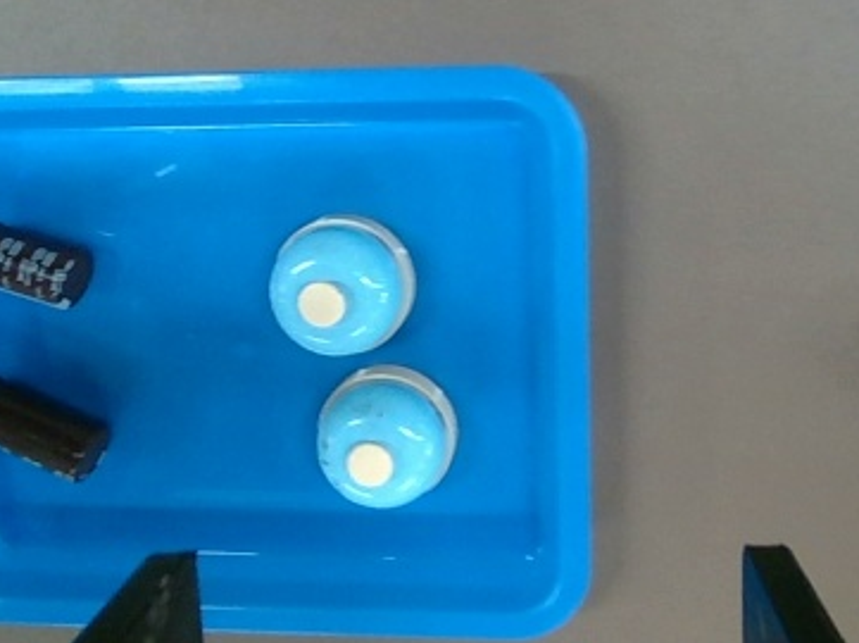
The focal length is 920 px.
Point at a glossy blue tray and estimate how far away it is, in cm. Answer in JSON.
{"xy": [179, 177], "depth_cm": 43.2}
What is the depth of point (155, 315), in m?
0.445
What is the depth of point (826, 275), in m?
0.417
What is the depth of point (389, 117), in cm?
41.3
